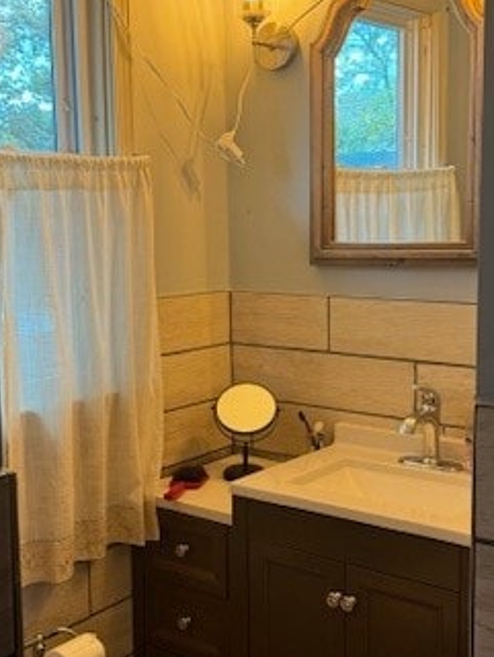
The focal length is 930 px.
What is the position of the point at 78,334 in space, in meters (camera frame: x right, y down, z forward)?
(-0.41, 0.02, 2.24)

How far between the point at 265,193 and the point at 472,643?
1.76m

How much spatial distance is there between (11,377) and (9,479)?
1344mm

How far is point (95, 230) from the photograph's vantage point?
2262 mm

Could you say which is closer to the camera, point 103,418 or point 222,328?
point 103,418

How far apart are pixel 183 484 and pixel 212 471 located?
0.55 feet

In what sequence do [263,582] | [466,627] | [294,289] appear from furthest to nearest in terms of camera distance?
1. [294,289]
2. [263,582]
3. [466,627]

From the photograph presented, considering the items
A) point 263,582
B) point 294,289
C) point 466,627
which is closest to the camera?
point 466,627

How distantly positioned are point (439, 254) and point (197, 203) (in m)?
0.73

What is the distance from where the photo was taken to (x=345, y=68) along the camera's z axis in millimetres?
2461

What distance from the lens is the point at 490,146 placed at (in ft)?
3.31

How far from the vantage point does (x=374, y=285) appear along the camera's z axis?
2465mm

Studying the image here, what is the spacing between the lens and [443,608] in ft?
6.25

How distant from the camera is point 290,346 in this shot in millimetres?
2643

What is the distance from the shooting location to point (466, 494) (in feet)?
7.19

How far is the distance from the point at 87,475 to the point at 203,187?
91 cm

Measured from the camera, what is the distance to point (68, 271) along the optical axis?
220cm

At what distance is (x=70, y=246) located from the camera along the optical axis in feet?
7.23

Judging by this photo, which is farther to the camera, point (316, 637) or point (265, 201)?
point (265, 201)

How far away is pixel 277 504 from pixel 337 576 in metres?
0.21

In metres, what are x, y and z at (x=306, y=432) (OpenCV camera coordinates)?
(0.17, 0.30, 2.63)

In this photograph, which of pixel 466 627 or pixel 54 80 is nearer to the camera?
pixel 466 627

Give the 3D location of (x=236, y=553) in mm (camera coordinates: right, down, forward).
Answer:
(-25, 548, 2236)
